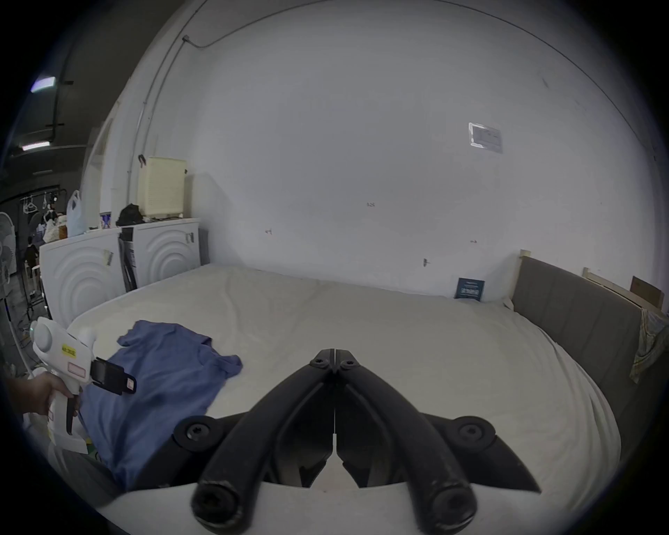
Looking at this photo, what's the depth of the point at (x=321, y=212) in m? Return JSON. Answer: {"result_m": 1.131}
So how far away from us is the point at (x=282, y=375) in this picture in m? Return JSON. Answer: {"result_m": 0.420}
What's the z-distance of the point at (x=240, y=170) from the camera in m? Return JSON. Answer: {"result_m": 1.212}
